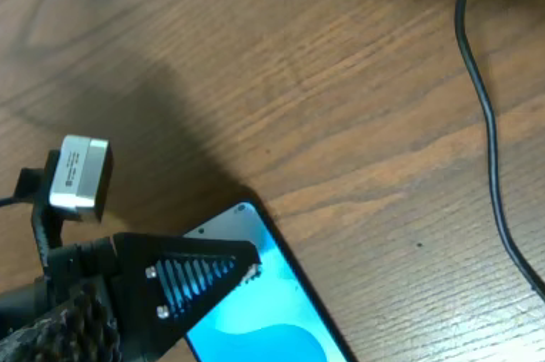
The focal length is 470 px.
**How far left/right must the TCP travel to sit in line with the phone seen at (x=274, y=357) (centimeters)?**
3.4 centimeters to the left, approximately.

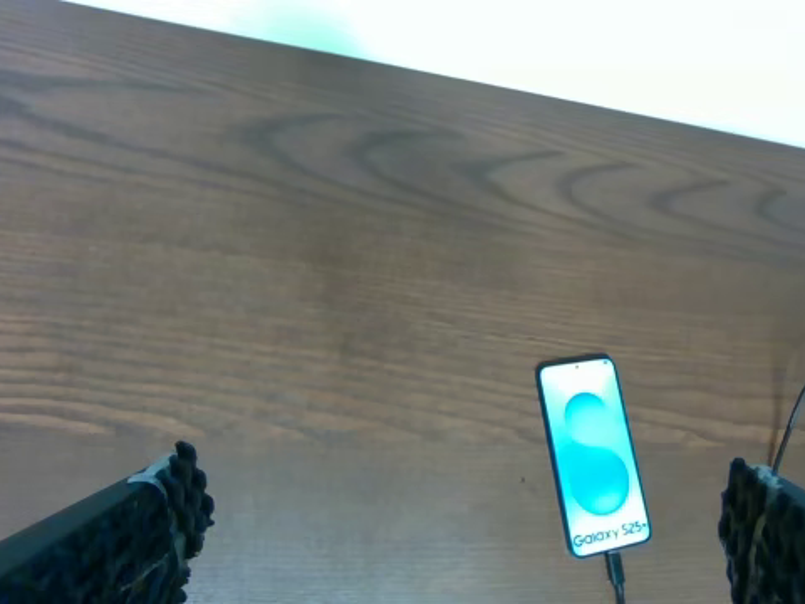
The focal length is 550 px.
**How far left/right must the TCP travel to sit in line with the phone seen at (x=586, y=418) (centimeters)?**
10.1 centimeters to the right, approximately.

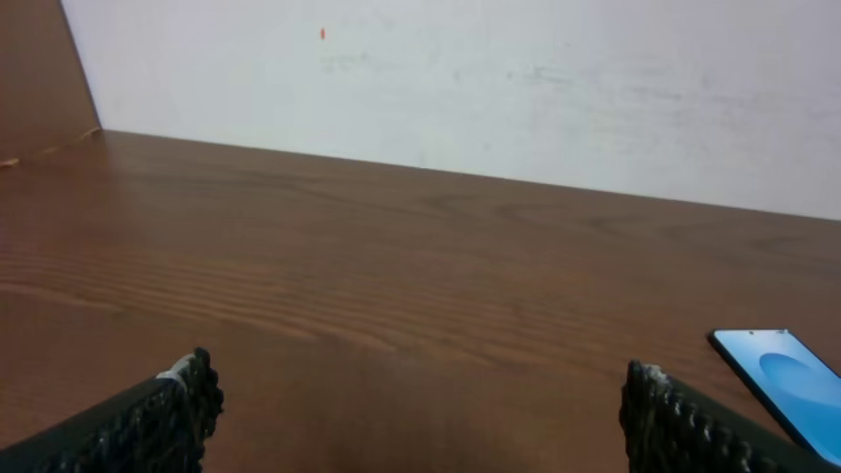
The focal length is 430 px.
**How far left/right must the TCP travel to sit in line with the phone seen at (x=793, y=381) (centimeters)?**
27.8 centimeters to the right, approximately.

